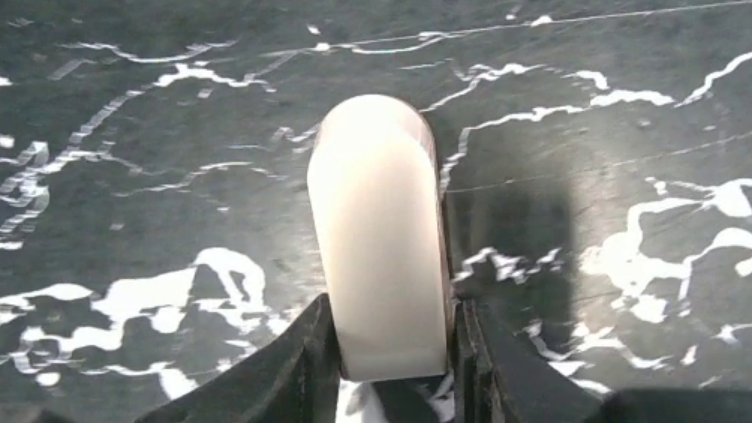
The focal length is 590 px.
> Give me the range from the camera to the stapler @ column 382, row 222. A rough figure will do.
11 cm
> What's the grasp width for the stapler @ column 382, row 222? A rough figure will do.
2 cm
